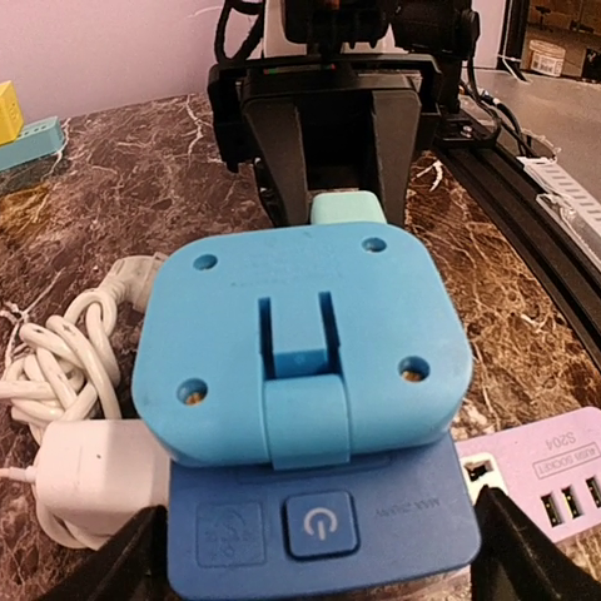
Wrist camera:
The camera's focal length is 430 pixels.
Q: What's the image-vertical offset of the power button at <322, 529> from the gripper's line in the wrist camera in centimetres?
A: up: 2.5 cm
